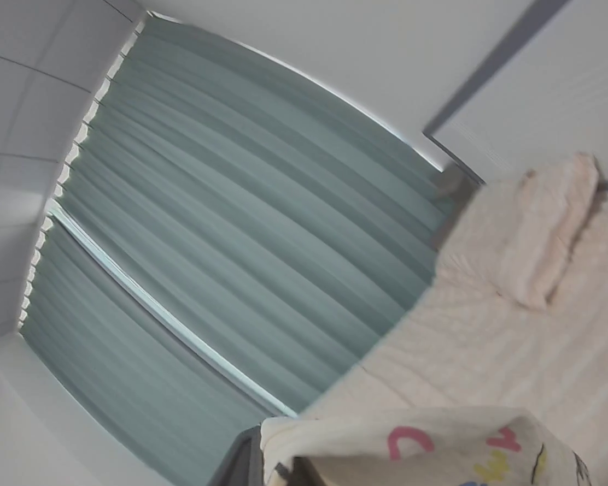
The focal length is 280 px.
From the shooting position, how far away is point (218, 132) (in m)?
1.64

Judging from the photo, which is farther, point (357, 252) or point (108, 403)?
point (108, 403)

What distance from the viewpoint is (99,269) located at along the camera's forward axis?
1784mm

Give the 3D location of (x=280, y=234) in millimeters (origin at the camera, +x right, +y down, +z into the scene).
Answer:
(-137, -50, 1655)

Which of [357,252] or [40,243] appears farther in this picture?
[40,243]

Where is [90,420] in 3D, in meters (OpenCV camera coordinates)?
(-2.004, 1.658, 1.872)

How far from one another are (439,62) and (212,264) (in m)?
1.52

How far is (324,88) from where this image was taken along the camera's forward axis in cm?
156.5

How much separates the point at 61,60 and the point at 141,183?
3.397 ft

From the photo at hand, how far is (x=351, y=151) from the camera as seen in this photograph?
5.235ft

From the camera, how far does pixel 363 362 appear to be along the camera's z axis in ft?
4.12

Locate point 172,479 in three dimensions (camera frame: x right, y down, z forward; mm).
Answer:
(-1161, 2186, 1872)

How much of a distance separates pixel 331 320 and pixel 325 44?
1.41 m

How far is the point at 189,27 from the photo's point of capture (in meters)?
1.59

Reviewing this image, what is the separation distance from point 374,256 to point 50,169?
245.8 centimetres

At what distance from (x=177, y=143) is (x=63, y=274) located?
1516 millimetres

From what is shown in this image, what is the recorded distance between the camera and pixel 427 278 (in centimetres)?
159.6

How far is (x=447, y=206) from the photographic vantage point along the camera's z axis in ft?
5.14

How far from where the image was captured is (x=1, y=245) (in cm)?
150.0

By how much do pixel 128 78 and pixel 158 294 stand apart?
1.59 m
